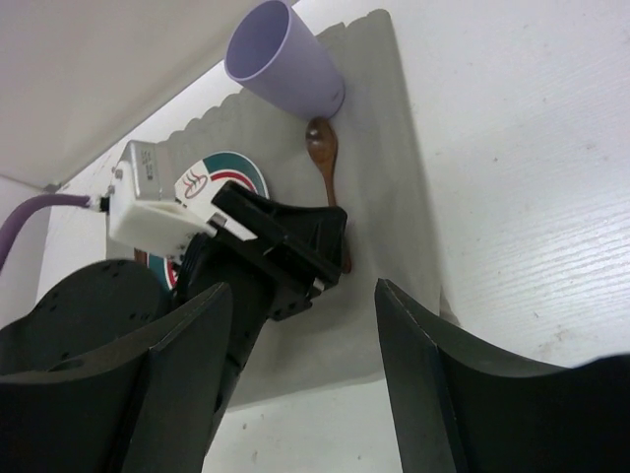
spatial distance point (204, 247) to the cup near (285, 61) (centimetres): 17
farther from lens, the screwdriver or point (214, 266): Screwdriver not visible
